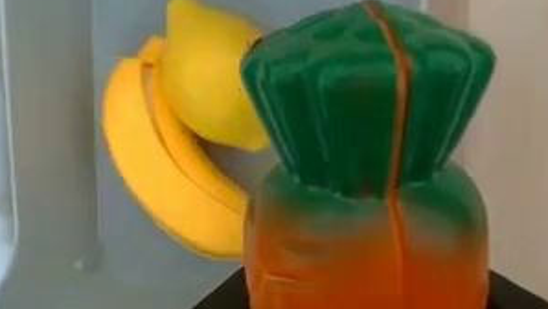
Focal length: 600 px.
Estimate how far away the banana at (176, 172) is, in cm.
21.7
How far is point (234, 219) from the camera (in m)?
0.21
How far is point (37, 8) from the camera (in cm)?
21.2
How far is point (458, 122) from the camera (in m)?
0.07
